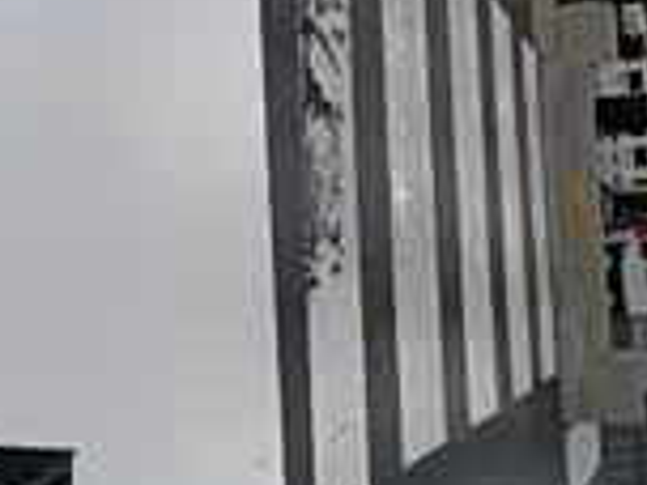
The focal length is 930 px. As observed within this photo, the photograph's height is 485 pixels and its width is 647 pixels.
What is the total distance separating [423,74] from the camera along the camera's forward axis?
3.670 m

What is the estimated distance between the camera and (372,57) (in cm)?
312.9

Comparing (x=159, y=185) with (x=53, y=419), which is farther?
(x=159, y=185)

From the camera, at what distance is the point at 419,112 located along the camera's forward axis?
141.45 inches

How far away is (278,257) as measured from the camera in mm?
2379

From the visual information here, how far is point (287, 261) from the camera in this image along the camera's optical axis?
241.3 centimetres

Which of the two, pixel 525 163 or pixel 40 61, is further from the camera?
pixel 525 163

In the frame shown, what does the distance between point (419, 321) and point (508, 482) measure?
1606 mm

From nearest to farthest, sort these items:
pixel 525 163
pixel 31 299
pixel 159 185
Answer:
pixel 31 299
pixel 159 185
pixel 525 163

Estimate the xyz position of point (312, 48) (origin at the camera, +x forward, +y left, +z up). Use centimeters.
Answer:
(265.9, 2.6, 56.0)

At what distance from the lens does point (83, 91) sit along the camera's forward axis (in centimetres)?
45.1

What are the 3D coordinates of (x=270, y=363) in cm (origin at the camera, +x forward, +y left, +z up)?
(61.0, 3.3, -7.8)

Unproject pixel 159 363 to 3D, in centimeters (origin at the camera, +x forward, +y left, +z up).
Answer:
(49.6, 8.4, -6.3)

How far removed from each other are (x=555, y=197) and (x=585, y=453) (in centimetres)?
212.6

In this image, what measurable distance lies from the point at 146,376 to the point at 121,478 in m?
0.052

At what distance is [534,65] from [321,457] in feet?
14.324

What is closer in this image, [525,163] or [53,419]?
[53,419]

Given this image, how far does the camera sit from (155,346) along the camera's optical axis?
0.494 meters

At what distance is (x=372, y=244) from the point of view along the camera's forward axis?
3.015 metres

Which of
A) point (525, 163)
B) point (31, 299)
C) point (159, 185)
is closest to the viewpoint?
point (31, 299)

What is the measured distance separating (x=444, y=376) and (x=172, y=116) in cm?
328.4

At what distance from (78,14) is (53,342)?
155 millimetres

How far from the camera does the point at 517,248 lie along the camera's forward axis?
524.7cm
